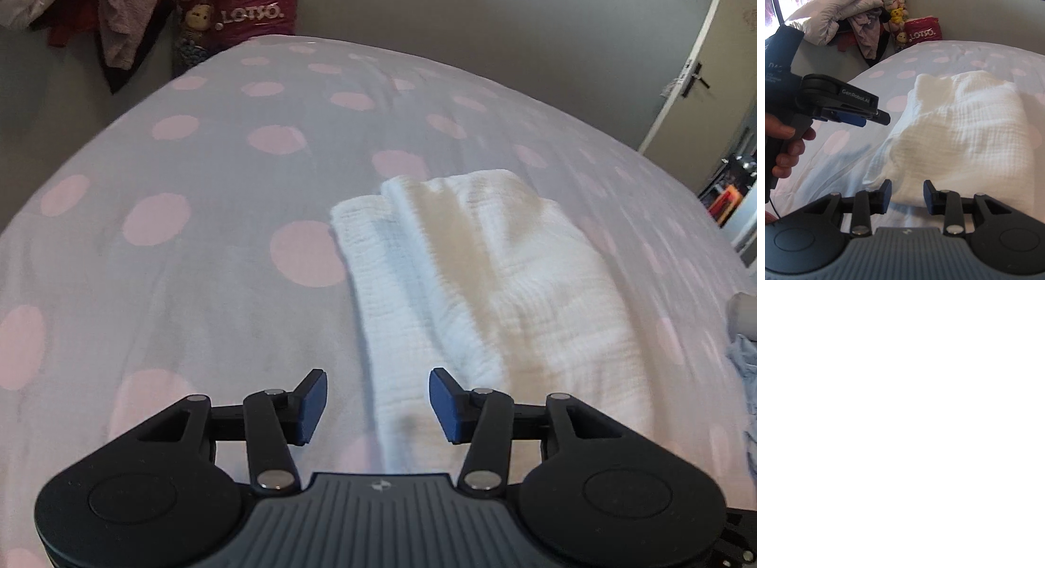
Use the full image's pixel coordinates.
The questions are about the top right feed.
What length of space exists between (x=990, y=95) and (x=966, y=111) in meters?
0.06

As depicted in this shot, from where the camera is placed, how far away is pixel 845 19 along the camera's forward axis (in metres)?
1.05

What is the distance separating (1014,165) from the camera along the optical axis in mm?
166

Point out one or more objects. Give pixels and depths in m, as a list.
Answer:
- white cloth (964,129): 0.231 m

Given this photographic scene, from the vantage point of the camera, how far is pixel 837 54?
4.227 ft

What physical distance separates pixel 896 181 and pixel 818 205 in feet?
0.38

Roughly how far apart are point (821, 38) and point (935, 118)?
1172mm

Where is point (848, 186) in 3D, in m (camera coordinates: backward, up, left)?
(-0.255, -0.079, 0.097)

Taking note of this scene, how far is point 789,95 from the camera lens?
0.12 m

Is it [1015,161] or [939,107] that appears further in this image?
[939,107]

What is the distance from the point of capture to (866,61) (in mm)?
1614

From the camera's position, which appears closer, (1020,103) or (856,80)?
(1020,103)

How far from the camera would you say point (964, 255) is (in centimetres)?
3.9

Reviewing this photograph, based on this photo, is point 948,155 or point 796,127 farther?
point 948,155

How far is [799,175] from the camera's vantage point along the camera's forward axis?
0.971 feet

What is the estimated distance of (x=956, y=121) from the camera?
246 millimetres

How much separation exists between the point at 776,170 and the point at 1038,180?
0.35m

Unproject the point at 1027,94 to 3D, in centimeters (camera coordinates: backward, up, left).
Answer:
(-33.5, 12.8, -33.6)
